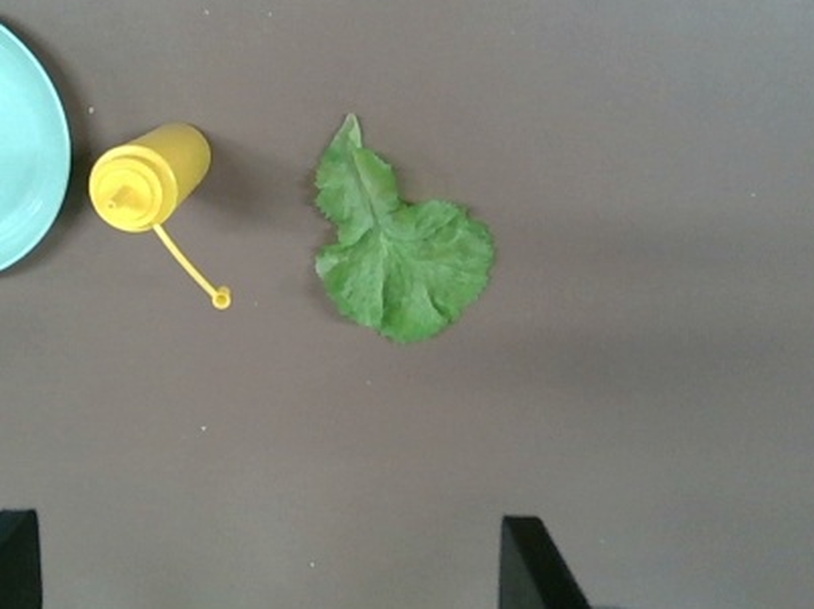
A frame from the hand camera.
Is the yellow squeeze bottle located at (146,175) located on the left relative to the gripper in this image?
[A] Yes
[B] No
A
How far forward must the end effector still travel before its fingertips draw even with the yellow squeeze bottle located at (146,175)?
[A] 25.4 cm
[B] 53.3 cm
A
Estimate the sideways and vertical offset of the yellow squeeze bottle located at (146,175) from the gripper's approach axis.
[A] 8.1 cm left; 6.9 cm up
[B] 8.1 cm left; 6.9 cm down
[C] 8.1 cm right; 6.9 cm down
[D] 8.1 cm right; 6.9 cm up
A
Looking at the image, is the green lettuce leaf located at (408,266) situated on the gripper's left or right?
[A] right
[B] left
A
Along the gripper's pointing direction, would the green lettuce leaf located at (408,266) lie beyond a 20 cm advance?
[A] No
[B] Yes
B
